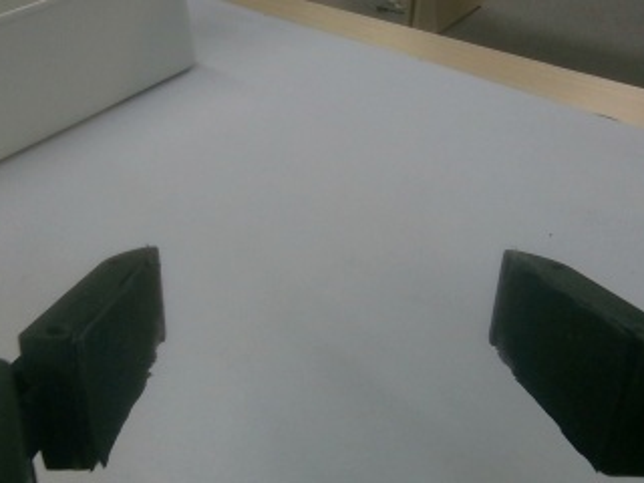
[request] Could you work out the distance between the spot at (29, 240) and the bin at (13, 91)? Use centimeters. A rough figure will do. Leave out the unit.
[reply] 12
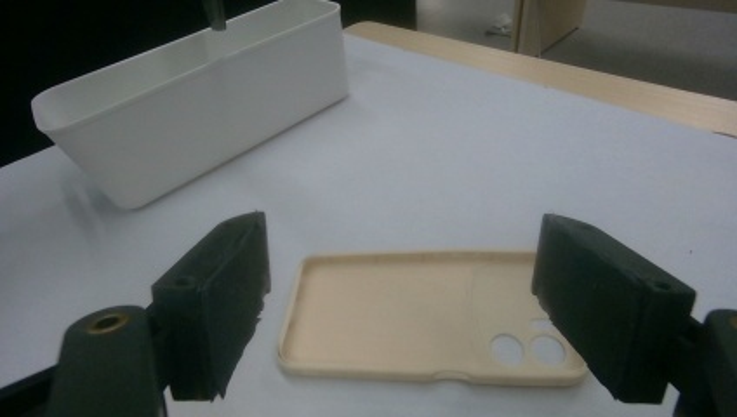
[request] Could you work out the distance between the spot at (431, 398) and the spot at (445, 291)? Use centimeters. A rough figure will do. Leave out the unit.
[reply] 6
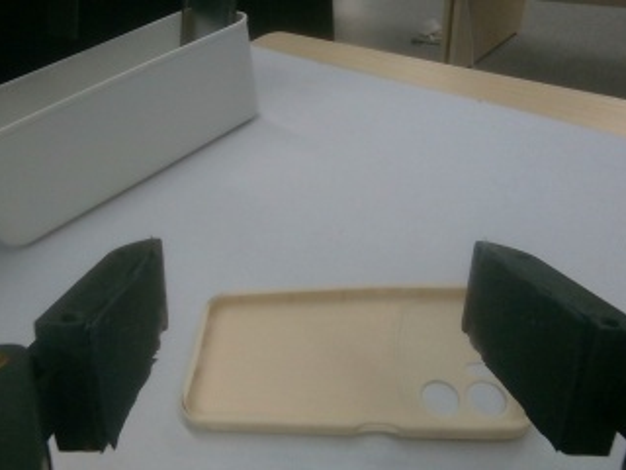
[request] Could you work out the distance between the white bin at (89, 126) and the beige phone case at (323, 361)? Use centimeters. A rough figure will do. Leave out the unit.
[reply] 25
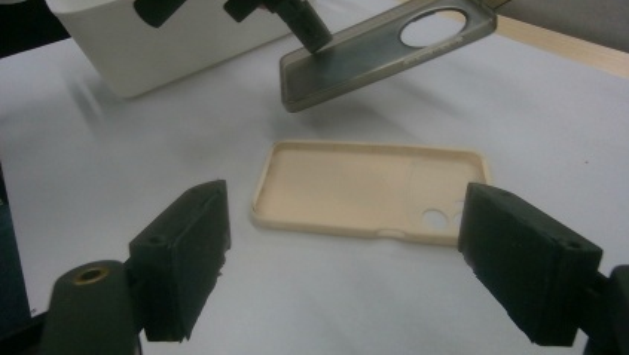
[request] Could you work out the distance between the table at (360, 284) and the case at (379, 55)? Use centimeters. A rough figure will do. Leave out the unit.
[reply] 17
